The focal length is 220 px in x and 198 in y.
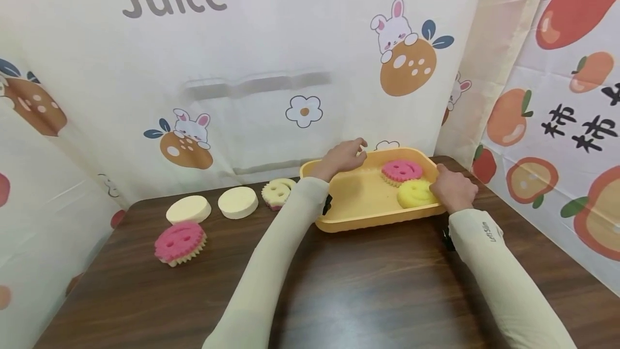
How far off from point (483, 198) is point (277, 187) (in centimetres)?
53.2

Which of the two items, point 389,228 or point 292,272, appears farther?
point 389,228

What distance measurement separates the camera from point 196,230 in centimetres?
52.5

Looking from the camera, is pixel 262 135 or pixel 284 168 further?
pixel 284 168

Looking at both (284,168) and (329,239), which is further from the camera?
(284,168)

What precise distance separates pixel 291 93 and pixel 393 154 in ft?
1.159

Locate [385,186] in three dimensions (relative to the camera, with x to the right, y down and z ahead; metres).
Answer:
(0.209, 0.036, 0.625)

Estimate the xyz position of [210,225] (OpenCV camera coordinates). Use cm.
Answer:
(-25.5, 14.4, 57.9)

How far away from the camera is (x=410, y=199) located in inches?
21.48

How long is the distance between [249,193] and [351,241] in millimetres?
297

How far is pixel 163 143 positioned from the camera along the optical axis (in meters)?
0.566

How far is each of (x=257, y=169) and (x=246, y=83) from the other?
271 mm

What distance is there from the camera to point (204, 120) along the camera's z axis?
507 mm

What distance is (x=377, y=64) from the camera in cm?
49.2

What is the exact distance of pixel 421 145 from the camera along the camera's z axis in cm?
67.4

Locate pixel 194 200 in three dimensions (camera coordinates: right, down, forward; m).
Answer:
(-0.305, 0.076, 0.595)

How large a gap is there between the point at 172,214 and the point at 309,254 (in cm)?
36.8

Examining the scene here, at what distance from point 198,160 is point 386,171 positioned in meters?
0.509

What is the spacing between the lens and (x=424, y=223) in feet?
1.709

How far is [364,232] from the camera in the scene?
1.734 feet

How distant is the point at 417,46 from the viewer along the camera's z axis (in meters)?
0.484
